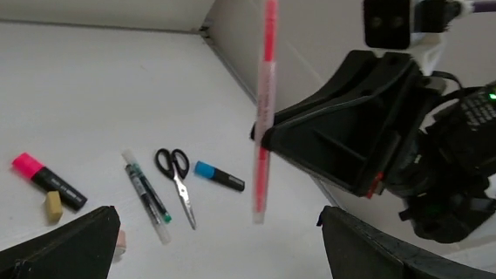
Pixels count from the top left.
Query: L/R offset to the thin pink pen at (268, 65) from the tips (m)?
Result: 0.025 meters right
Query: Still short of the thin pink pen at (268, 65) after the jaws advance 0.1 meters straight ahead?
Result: no
